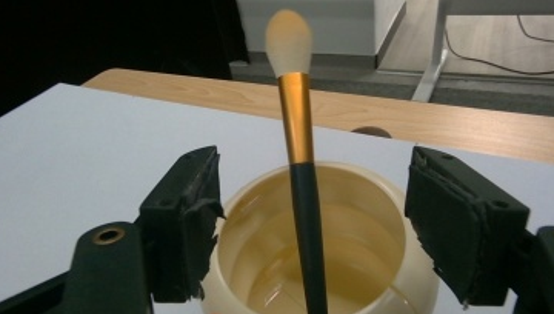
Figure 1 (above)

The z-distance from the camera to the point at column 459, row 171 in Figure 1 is 0.08 m.
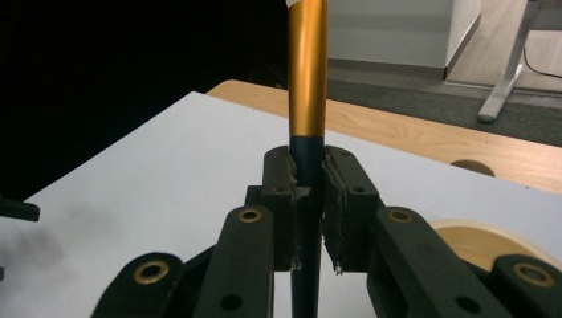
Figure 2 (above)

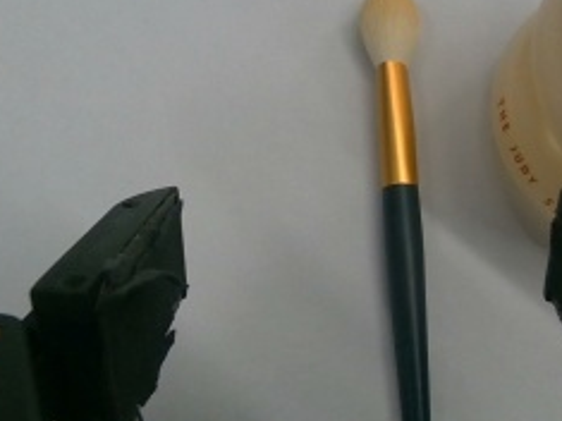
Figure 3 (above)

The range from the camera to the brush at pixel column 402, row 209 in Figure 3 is 0.17 m.
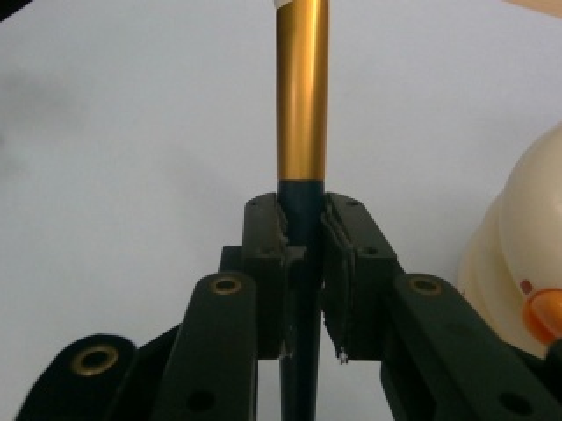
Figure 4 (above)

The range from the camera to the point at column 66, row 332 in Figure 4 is 0.23 m.
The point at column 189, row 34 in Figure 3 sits 0.20 m from the camera.
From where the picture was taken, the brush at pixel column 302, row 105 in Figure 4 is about 0.09 m away.
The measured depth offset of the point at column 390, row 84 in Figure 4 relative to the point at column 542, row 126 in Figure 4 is 0.04 m.
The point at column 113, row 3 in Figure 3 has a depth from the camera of 0.21 m.
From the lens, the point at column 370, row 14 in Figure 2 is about 1.57 m away.
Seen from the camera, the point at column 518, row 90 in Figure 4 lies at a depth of 0.26 m.
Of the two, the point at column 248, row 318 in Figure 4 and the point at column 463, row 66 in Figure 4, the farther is the point at column 463, row 66 in Figure 4.
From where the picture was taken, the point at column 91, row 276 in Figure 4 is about 0.25 m away.
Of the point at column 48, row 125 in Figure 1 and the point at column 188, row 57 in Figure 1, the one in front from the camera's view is the point at column 48, row 125 in Figure 1.
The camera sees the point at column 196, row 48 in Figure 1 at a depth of 1.49 m.
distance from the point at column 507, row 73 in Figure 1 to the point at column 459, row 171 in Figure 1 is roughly 1.74 m
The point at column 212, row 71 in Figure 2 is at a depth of 1.36 m.
